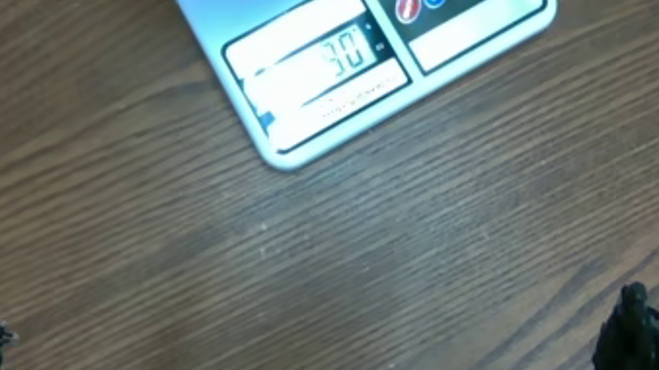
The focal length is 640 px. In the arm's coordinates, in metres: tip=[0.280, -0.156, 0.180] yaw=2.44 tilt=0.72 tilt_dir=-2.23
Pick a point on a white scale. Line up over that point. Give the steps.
White scale: at (349, 4)
Spot straight below the gripper: (318, 298)
Offset right in the image: about 0.014 m
Offset up in the image: about 0.127 m
Image right, in the arm's axes = (cos(yaw), sin(yaw)) = (cos(2.44), sin(2.44)) = (-0.764, 0.645)
Image up, in the arm's axes = (-sin(yaw), cos(yaw)) = (-0.645, -0.764)
Move = offset right * image right + offset up * image up = 0.014 * (-0.764, 0.645) + 0.127 * (-0.645, -0.764) = (-0.093, -0.088) m
New position = tip + move = (0.280, -0.156) + (-0.093, -0.088) = (0.187, -0.244) m
Length of the move = sqrt((-0.093)^2 + (-0.088)^2) = 0.128 m
Lined up already (within 0.02 m)? 0.128 >= 0.02, so no
